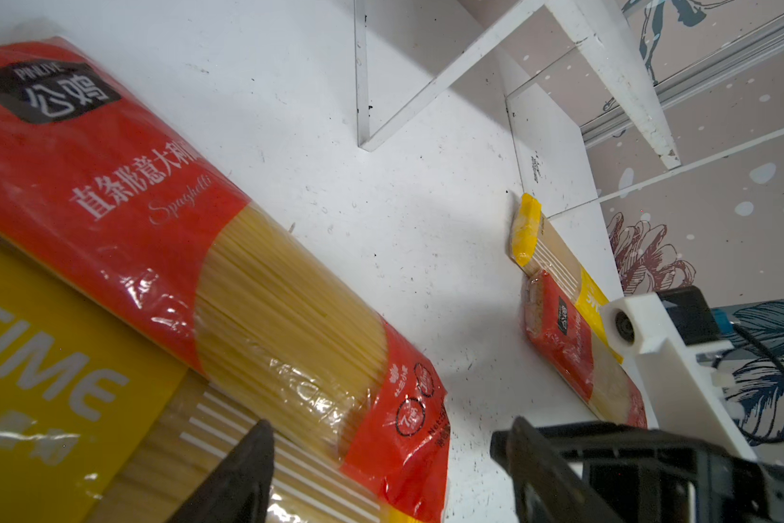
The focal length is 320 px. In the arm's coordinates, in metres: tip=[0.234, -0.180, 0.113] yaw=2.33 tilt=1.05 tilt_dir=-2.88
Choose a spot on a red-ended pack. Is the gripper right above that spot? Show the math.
Red-ended pack: pixel (60, 163)
Where the gripper would land: (284, 421)
Offset right in the picture ~ -0.098 m
Offset up in the picture ~ 0.083 m
Picture right, in the arm's axes = (cos(yaw), sin(yaw)) = (cos(2.33), sin(2.33)) = (-0.688, 0.725)
Picture up, in the arm's axes = (-sin(yaw), cos(yaw)) = (-0.725, -0.688)
Move = offset right * picture right + offset up * picture up = -0.098 * (-0.688, 0.725) + 0.083 * (-0.725, -0.688) = (0.007, -0.128) m
New position = tip + move = (0.234, -0.180) + (0.007, -0.128) = (0.241, -0.308) m
Length of the move = sqrt(0.007**2 + (-0.128)**2) = 0.128 m
Lined up (within 0.02 m)? 0.128 >= 0.02, so no
